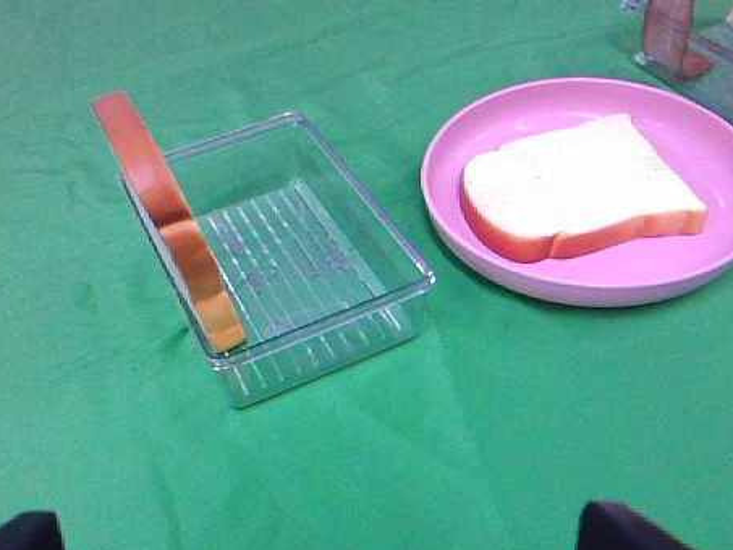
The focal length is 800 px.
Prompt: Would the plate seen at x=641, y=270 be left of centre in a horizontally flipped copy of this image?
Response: yes

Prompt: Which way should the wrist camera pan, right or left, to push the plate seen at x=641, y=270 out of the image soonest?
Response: left

